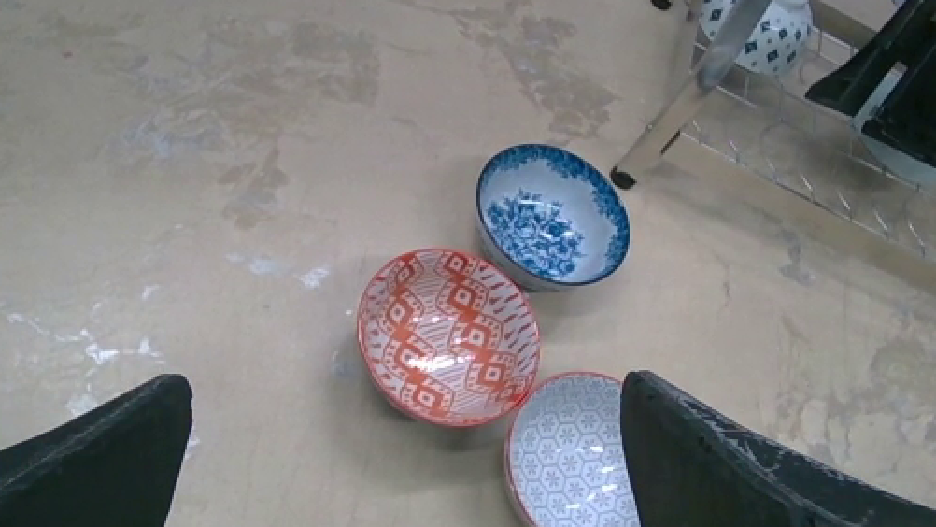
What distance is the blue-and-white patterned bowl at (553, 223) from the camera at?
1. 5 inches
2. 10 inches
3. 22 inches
3

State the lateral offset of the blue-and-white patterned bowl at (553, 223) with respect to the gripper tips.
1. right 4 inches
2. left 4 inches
1

